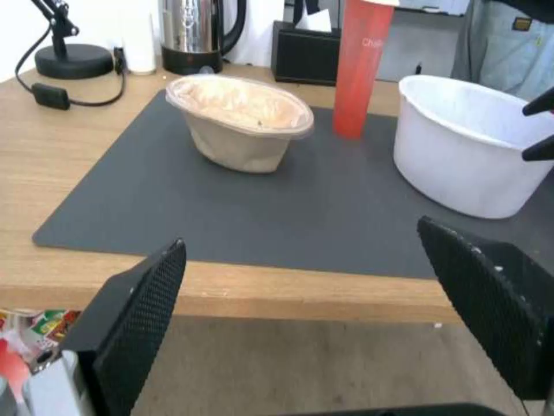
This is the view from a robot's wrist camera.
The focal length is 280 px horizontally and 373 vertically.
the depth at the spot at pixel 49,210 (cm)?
30.3 cm
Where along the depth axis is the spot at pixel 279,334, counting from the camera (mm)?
1057 mm
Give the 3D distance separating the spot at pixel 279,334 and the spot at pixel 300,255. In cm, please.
82.7 cm
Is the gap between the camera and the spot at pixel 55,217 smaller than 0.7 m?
yes
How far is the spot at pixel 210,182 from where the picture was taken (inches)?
14.5 in
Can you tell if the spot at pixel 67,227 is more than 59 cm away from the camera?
no
